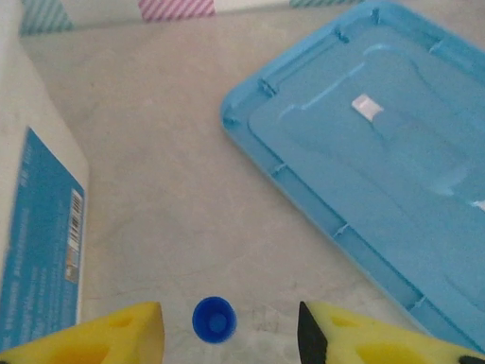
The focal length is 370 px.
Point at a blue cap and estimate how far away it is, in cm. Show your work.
Pixel: (213, 318)
Endpoints: (214, 296), (214, 343)
Size in the image = 343 - 296 = 47 px
Actual size ~ 1.6 cm
Distance = focal length * actual size / size in the image = 370 * 1.6 / 47 = 12.6 cm
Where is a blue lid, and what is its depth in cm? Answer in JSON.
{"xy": [400, 170], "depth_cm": 32.1}
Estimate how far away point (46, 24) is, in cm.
44.6
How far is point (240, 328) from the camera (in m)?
0.279
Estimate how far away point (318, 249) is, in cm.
30.2
